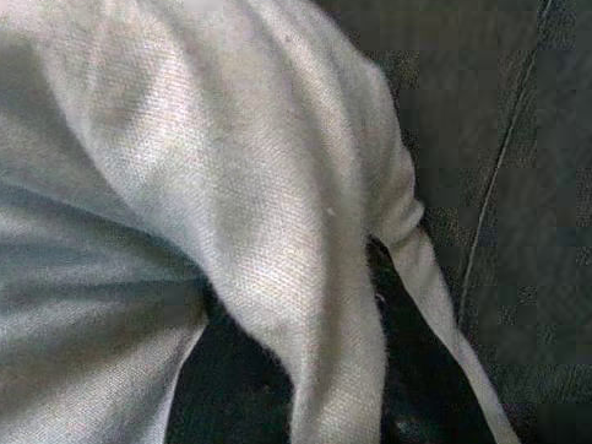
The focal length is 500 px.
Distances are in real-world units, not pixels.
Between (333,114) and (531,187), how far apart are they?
0.262 ft

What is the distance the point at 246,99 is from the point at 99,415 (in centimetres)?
5.4

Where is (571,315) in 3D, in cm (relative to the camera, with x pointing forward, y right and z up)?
(11.5, 6.1, -2.1)

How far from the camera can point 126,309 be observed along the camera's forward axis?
3.10 inches

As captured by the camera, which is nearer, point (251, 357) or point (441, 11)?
point (251, 357)

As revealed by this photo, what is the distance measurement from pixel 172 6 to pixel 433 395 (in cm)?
5.5

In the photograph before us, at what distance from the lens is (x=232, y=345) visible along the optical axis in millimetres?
61

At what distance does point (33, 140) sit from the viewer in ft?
0.192

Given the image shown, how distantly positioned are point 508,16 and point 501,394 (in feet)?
0.306

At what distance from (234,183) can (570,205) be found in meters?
0.092

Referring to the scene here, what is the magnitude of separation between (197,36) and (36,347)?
0.170ft

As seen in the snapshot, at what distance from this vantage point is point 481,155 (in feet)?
0.445

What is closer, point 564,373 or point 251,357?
point 251,357

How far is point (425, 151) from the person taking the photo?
150 mm

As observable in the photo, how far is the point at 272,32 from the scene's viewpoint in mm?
66

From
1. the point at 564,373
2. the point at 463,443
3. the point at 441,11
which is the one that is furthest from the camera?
the point at 441,11

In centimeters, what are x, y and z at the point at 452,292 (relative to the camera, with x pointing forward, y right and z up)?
(13.5, 4.1, -1.9)

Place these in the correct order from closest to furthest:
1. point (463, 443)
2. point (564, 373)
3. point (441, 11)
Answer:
1. point (463, 443)
2. point (564, 373)
3. point (441, 11)

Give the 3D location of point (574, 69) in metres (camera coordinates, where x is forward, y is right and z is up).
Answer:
(0.117, 0.062, 0.034)

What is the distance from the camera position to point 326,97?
64mm

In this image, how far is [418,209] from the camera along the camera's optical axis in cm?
13.4

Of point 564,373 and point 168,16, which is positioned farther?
point 564,373

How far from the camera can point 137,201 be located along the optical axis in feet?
0.197
